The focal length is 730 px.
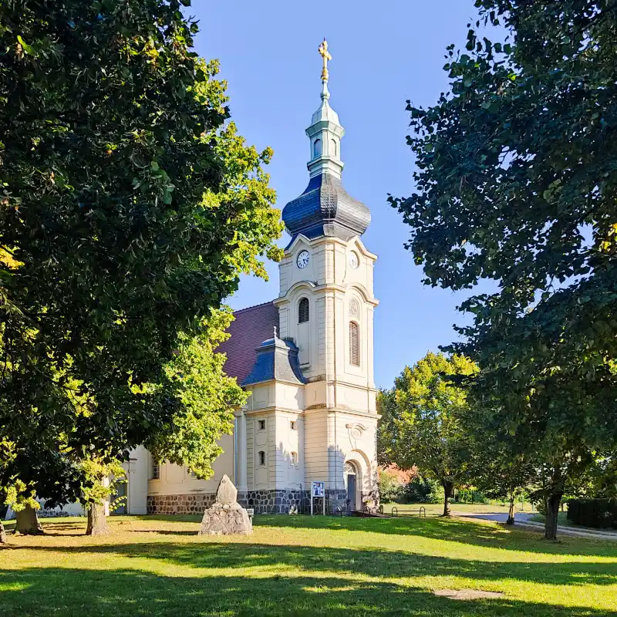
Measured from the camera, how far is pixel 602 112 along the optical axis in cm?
713

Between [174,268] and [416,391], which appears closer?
[174,268]

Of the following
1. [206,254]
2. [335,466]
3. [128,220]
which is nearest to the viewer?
[128,220]

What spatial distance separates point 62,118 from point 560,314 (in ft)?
17.4

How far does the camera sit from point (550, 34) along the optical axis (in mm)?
7855

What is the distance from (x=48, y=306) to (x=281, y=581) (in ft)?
24.0

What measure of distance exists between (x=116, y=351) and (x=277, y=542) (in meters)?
13.2

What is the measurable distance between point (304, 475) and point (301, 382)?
4.77 m

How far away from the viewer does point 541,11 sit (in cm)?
795

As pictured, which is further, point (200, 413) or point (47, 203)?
point (200, 413)

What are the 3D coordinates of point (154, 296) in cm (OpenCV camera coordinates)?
(-157, -12, 744)

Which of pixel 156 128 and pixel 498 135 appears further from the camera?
pixel 498 135

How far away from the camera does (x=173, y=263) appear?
6.53m

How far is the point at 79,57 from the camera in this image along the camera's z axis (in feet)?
21.5

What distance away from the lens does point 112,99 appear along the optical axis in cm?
676

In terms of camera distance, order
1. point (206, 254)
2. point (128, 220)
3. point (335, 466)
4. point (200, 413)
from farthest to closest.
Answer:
point (335, 466), point (200, 413), point (206, 254), point (128, 220)

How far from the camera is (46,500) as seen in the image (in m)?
9.56

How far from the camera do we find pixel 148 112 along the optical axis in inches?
279

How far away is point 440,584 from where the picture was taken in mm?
12734

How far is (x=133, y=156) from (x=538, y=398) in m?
5.36

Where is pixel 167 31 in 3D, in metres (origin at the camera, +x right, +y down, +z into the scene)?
(-1.43, -2.81, 7.39)

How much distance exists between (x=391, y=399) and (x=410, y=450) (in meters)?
8.54

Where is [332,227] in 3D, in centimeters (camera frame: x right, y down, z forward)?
(131, -438, 3925)
